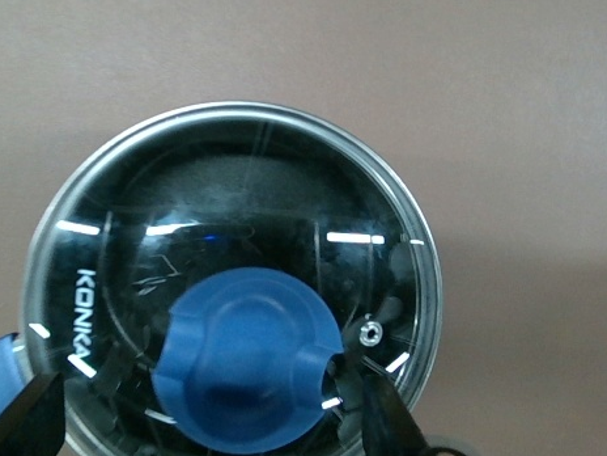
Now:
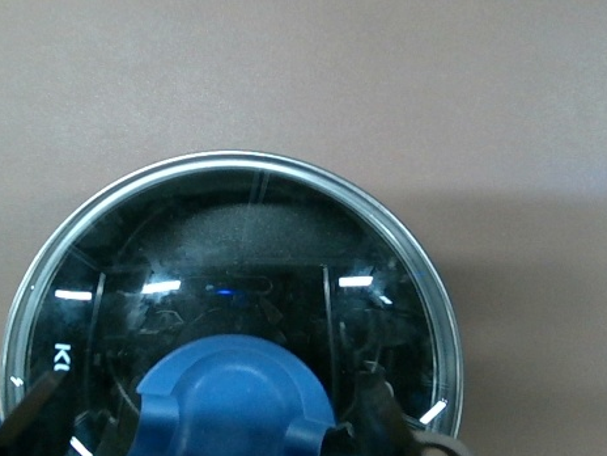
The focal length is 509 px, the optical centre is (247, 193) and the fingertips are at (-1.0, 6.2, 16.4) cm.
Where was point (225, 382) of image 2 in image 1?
[245, 310]
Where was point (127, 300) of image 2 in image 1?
[130, 239]
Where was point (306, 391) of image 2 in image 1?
[319, 320]
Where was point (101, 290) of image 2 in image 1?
[108, 227]
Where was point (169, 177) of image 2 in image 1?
[187, 124]
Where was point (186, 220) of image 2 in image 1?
[189, 166]
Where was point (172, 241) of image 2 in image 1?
[173, 185]
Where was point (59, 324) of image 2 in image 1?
[84, 252]
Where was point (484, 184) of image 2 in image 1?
[468, 155]
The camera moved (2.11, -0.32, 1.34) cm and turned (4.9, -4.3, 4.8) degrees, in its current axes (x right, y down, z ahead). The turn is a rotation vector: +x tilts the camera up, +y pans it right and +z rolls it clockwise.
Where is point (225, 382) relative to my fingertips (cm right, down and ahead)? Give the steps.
In image 1: (245, 310)
Lens distortion: small
Without the rotation = (245, 310) rotated by (-4.9, 4.3, -4.8) degrees = (296, 355)
Shift in x = 296 - 225 = 71 px
Pixels from centre = 296 - 247 = 49 px
Depth = (focal length · move right - pixels from centre · move ahead) / shift = (509 · 2.11 - 49 · 1.34) / 71 = (1073.99 - 65.66) / 71 = 1008.33 / 71 = 14.2 cm
Right of the camera = (x - centre x) · depth / focal length = (225 - 247) · 14.2 / 509 = -0.6 cm
Down from the camera = (y - centre y) · depth / focal length = (382 - 193) · 14.2 / 509 = 5.3 cm
From the fingertips = (right, down, depth) - fingertips = (-0.6, 5.3, 14.2) - (-1.0, 6.2, 16.4) = (0.4, -0.9, -2.2) cm
Between the fingers? maybe
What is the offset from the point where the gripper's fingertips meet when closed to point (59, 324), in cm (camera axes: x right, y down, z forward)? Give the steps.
In image 1: (84, 252)
Lens distortion: small
Without the rotation = (84, 252) rotated by (-4.9, 4.3, -4.8) degrees = (130, 307)
Shift in x = 130 - 59 = 71 px
Pixels from centre = 130 - 247 = -117 px
Depth = (focal length · move right - pixels from centre · move ahead) / shift = (509 · 2.11 - (-117) · 1.34) / 71 = (1073.99 - (-156.78)) / 71 = 1230.77 / 71 = 17.3 cm
Right of the camera = (x - centre x) · depth / focal length = (59 - 247) · 17.3 / 509 = -6.4 cm
Down from the camera = (y - centre y) · depth / focal length = (324 - 193) · 17.3 / 509 = 4.5 cm
From the fingertips = (right, down, depth) - fingertips = (-6.4, 4.5, 17.3) - (-1.0, 6.2, 16.4) = (-5.4, -1.7, 0.9) cm
Between the fingers? no
